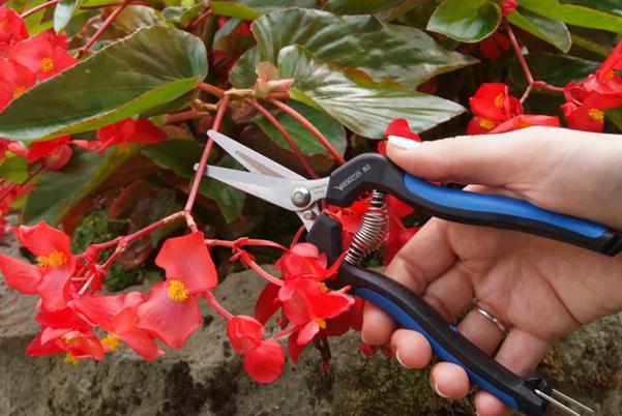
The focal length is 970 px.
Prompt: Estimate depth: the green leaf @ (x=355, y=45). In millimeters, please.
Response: Around 460 mm

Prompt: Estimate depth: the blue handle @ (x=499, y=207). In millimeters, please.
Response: Around 365 mm

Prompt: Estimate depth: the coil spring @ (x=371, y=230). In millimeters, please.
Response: Around 388 mm

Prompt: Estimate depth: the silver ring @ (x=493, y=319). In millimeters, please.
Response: Around 433 mm

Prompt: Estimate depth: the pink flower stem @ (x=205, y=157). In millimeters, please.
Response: Around 402 mm

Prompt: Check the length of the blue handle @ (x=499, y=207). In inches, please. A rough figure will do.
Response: Around 3 in

